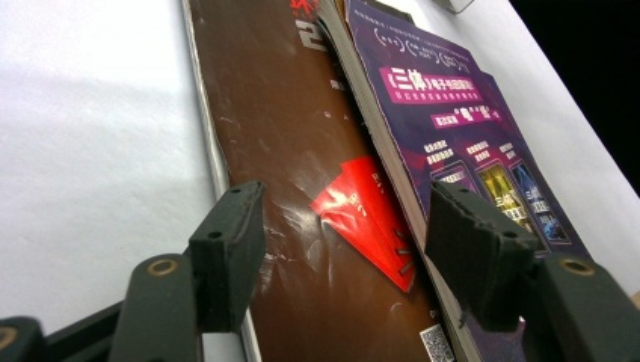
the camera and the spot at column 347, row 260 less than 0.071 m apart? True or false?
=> false
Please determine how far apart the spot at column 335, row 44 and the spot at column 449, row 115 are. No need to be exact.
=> 0.09 m
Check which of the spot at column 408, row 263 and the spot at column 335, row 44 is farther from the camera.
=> the spot at column 335, row 44
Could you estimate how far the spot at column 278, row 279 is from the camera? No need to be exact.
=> 0.12 m
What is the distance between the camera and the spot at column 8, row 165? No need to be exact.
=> 0.10 m
